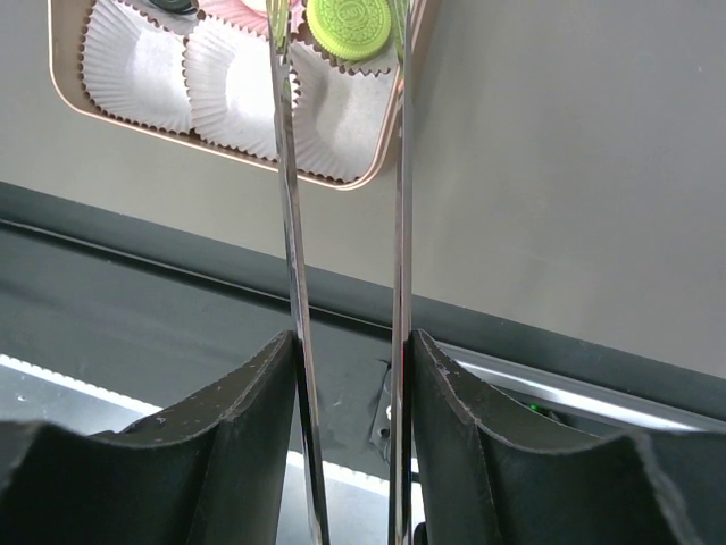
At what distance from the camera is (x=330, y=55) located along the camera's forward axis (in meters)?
0.232

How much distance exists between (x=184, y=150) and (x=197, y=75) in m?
0.062

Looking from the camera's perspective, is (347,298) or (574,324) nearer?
(574,324)

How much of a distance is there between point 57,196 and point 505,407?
36.5 cm

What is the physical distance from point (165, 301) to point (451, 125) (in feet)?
0.785

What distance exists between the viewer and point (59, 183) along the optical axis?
326mm

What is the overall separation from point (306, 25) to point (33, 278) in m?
0.300

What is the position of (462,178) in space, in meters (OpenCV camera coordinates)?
(0.059, -0.055, 0.261)

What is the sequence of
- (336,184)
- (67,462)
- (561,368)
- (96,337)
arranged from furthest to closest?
(96,337), (561,368), (336,184), (67,462)

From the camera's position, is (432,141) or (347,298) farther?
(347,298)

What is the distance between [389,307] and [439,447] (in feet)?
0.713

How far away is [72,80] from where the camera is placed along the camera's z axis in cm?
24.5

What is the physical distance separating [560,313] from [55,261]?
373 mm

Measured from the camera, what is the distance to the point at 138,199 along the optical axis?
316 millimetres

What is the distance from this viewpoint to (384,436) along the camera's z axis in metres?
0.320

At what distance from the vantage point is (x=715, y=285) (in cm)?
24.9

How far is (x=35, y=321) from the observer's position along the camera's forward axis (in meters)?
0.368

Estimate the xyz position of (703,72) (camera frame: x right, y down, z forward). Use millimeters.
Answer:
(168, -99, 218)

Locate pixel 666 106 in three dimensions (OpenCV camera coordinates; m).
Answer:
(0.156, -0.085, 0.226)

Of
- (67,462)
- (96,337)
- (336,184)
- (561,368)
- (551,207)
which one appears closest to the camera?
(67,462)

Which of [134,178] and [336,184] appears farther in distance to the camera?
[134,178]

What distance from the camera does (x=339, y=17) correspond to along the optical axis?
22.2 centimetres

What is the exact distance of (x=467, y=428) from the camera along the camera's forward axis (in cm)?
7.0
